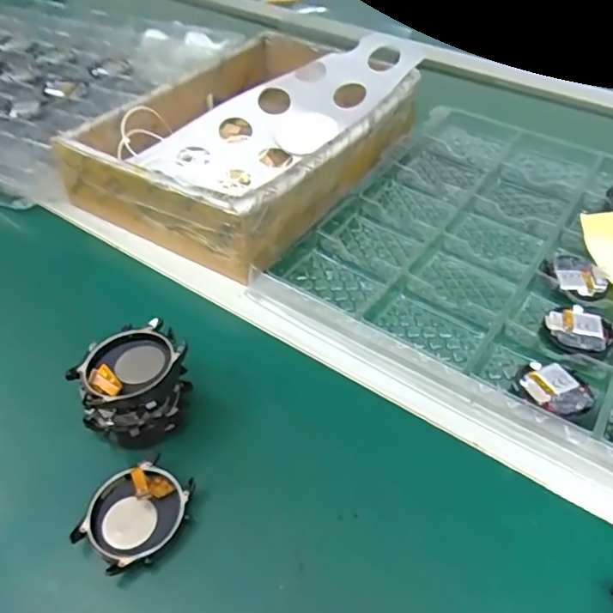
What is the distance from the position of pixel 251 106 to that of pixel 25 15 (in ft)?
1.528

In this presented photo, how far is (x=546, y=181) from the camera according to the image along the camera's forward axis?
1.609 feet

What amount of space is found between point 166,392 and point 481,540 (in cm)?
16.7

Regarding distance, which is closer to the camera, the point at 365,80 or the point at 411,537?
the point at 411,537

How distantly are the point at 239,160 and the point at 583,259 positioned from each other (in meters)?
0.278

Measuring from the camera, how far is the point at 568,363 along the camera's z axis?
1.104 ft

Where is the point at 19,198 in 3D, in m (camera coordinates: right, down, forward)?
(-0.233, -0.087, 0.452)

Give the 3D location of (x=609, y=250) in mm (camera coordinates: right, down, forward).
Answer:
(218, -41, 402)

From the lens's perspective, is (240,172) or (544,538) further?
(240,172)

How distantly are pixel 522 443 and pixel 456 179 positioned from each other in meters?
0.270

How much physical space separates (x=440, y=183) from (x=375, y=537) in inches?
12.64

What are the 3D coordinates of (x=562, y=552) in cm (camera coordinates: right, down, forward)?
(11.8, 11.3, 25.6)

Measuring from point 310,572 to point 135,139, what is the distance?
37.5 cm

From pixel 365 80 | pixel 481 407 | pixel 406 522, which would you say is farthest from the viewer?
pixel 365 80

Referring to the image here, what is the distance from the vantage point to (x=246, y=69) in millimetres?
583

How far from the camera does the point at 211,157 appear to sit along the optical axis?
0.466 metres

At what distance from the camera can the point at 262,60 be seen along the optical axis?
0.596m

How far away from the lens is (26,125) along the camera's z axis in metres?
0.512

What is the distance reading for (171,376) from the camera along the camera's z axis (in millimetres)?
276

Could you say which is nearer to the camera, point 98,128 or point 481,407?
point 481,407

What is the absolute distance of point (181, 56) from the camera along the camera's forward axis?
636mm

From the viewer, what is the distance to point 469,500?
0.909 ft

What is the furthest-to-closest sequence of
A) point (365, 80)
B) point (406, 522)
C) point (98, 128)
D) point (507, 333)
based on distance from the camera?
1. point (365, 80)
2. point (98, 128)
3. point (507, 333)
4. point (406, 522)
